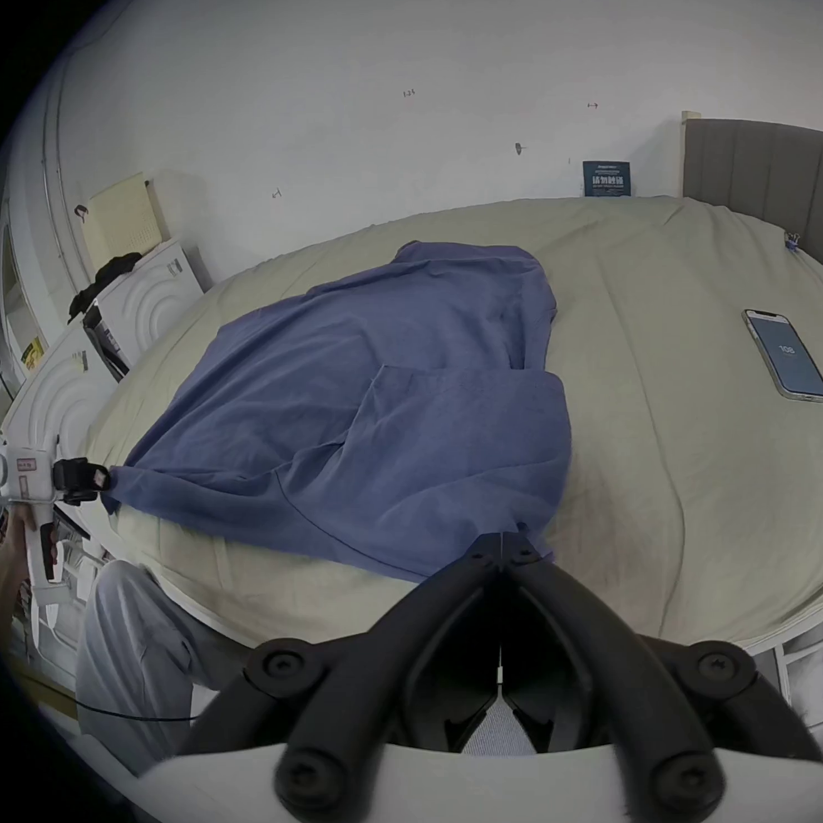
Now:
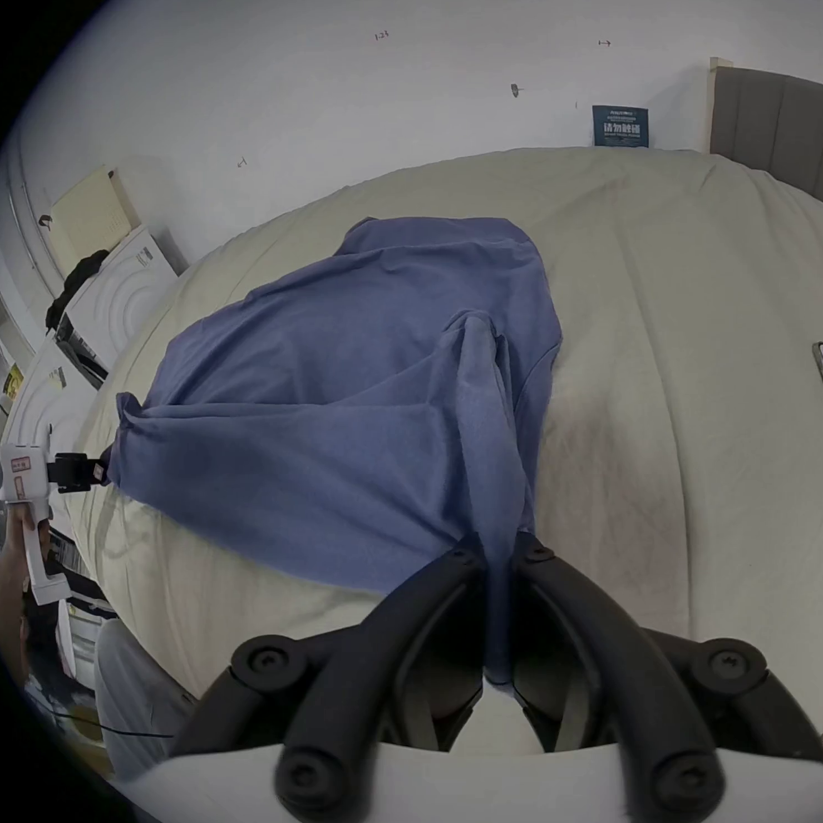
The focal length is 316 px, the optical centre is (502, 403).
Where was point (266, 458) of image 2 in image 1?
[346, 376]
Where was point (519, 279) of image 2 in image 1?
[527, 277]
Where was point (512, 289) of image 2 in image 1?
[524, 283]
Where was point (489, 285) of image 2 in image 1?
[509, 281]
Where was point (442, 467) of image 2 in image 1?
[485, 365]
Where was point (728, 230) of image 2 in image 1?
[682, 248]
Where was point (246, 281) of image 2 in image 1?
[297, 286]
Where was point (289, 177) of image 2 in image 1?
[320, 212]
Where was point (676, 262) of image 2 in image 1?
[637, 269]
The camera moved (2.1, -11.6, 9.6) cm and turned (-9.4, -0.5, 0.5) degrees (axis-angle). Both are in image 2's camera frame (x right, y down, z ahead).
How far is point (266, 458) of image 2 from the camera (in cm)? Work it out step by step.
Match in image 1: (346, 376)
Lens distortion: too large to triangulate
Estimated depth ≈ 19.3 cm
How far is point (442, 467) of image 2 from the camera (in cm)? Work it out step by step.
Match in image 1: (485, 365)
Lens distortion: small
Without the rotation = (485, 365) rotated by (9.4, 0.5, -0.5) degrees = (487, 311)
Shift in y = 311 - 467 = -156 px
Pixels from centre = 311 - 403 = -92 px
Depth = (focal length × move down - pixels from centre × move ahead) / shift = (316 × (-11.6) - (-92) × 9.6) / (-156) = (-3665.6 - (-883.2)) / (-156) = -2782.4 / (-156) = 17.8 cm
